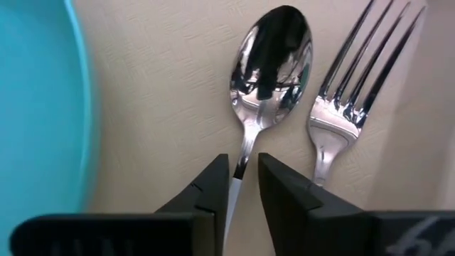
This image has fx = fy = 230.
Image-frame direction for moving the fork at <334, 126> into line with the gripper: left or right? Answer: left
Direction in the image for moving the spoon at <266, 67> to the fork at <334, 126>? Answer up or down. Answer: down
